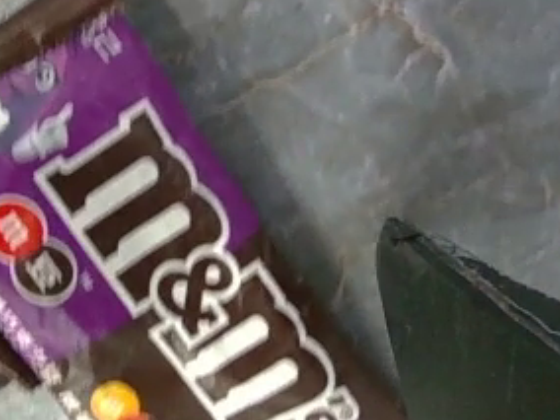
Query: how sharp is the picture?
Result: it's a bit soft and grainy, but the big shapes are still clear.
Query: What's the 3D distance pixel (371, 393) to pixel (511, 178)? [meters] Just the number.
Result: 0.046
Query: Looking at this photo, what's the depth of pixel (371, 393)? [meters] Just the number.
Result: 0.161
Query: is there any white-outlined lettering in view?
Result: yes, there is
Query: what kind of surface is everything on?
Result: a grey, marble-look surface
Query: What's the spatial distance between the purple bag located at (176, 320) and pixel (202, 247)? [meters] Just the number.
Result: 0.014
